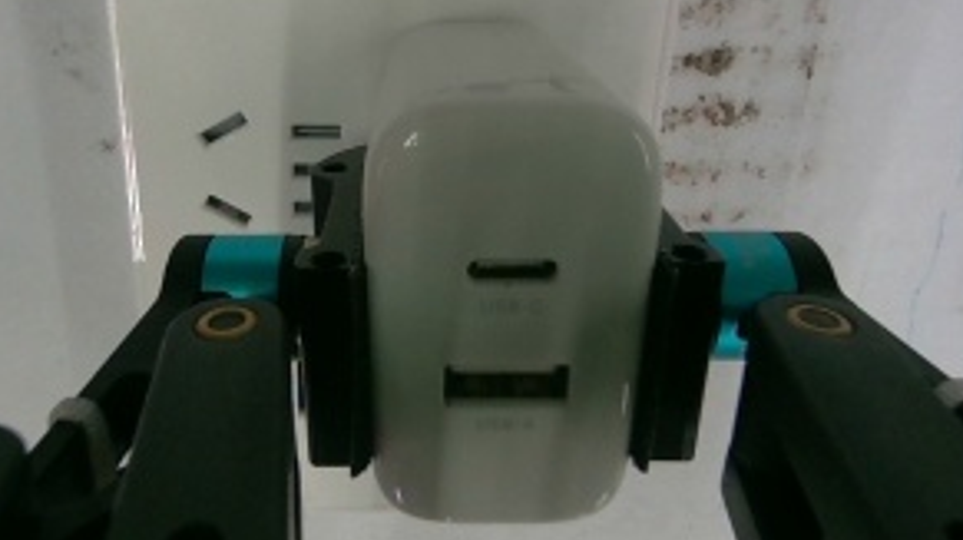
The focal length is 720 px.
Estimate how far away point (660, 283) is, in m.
0.079
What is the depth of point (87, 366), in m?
0.158
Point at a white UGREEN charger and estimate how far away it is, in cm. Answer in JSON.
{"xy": [514, 167], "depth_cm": 7.1}
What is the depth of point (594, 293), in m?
0.076
